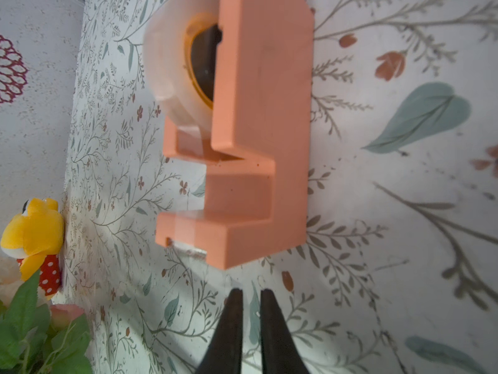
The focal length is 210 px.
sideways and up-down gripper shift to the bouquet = Left 200 mm, down 85 mm
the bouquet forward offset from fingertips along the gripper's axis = 45 mm
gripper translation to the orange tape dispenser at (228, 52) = Left 9 mm, up 93 mm, forward 16 mm
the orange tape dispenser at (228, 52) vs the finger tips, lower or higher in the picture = Higher
